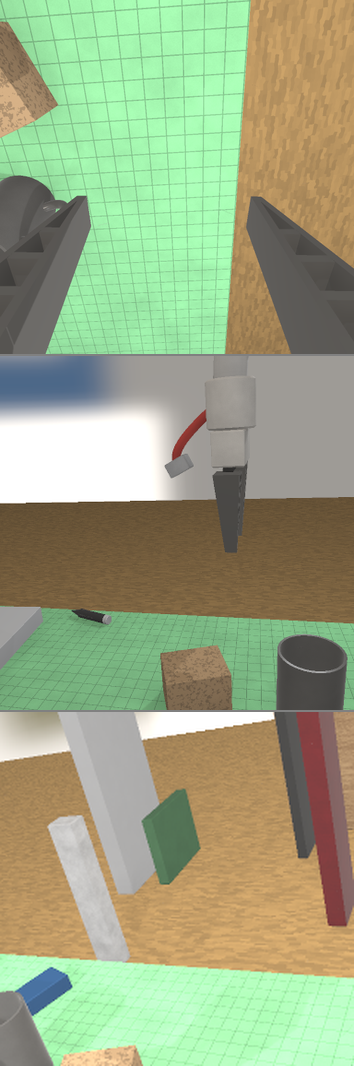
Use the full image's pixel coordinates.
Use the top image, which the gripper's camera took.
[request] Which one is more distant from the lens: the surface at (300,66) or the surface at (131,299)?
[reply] The surface at (300,66).
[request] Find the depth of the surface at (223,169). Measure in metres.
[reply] 0.327 m.
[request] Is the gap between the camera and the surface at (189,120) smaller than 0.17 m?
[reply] No.
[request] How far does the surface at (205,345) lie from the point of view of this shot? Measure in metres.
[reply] 0.476 m.
